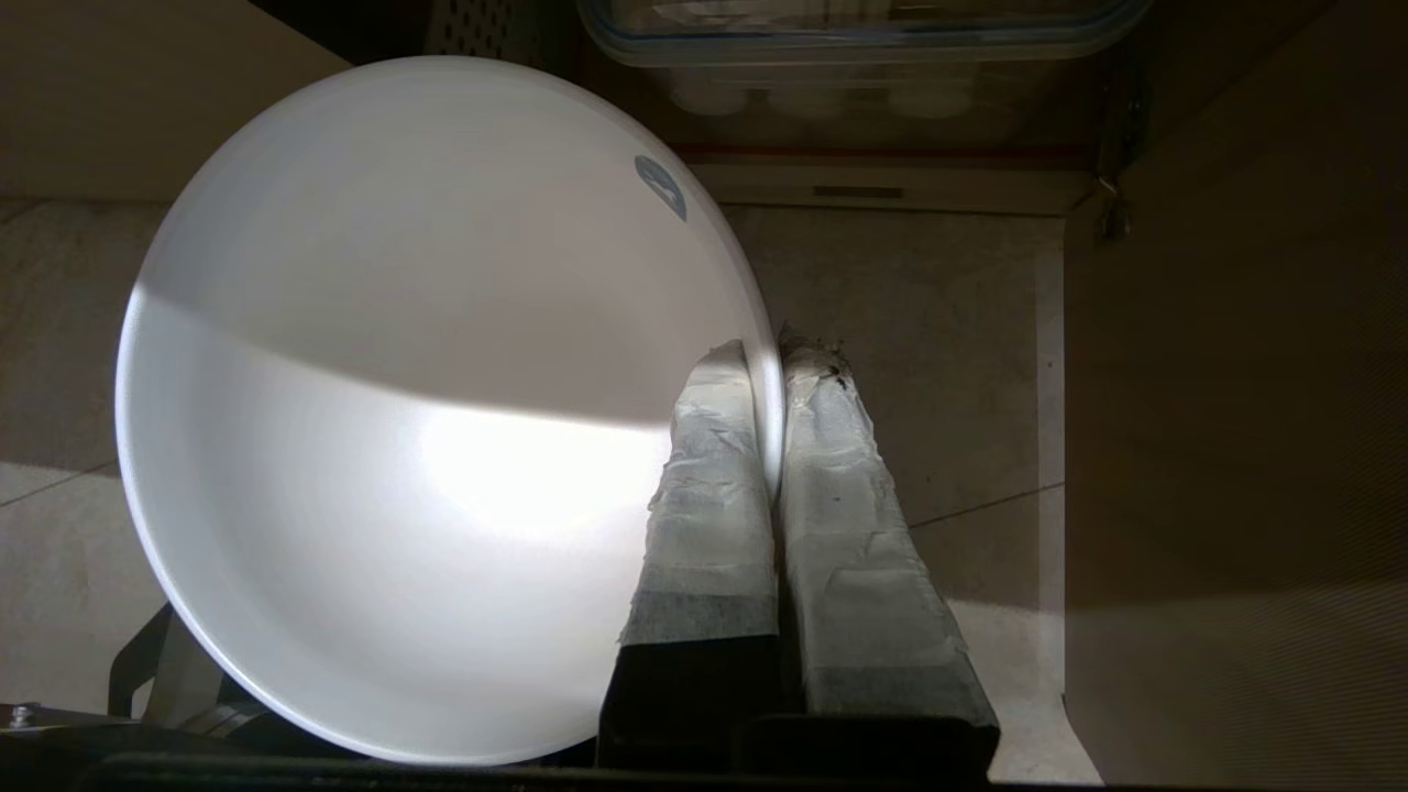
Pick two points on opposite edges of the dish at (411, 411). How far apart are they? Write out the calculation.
Physical size ≈ 11.7 cm
Endpoints: (114, 411), (787, 411)
Apparent size = 787 - 114 = 673 px
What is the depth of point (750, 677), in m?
0.071
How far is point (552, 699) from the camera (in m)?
0.131
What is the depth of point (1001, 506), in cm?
62.9
